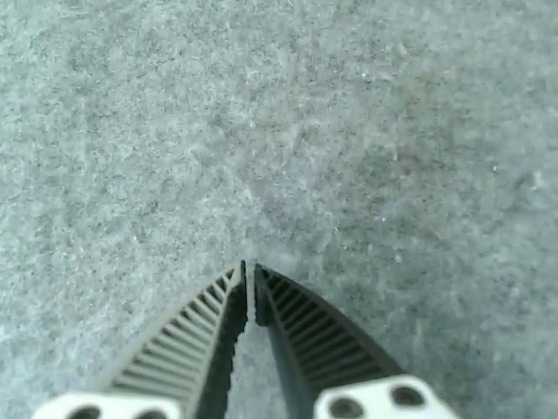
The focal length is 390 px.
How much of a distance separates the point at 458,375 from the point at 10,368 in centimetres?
16.9

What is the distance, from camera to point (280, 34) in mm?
183

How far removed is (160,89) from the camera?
18.1 cm

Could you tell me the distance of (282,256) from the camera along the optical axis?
154 millimetres

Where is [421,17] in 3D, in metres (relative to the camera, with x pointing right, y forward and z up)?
(0.065, 0.178, 0.087)

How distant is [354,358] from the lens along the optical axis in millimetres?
87

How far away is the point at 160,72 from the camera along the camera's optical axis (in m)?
0.18

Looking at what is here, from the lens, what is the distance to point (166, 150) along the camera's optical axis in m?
0.17

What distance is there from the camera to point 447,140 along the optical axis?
16.2 centimetres

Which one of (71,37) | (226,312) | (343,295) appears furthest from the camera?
(71,37)

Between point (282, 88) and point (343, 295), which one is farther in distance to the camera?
point (282, 88)

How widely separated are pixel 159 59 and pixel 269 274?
0.398 feet

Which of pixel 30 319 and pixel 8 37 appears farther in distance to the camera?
pixel 8 37

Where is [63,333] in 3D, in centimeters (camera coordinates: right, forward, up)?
(-8.4, 15.5, -4.8)

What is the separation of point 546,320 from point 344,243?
0.08 meters

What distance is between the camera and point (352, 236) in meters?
0.15

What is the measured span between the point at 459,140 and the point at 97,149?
0.15 meters

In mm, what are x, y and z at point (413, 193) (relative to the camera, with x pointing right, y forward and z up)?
(54, 157, 7)

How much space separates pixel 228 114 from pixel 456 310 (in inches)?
4.75

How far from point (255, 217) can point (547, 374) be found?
4.69 inches

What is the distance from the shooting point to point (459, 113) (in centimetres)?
16.4

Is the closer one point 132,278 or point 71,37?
point 132,278

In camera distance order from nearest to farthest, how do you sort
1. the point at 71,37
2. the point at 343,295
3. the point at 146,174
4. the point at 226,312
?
1. the point at 226,312
2. the point at 343,295
3. the point at 146,174
4. the point at 71,37
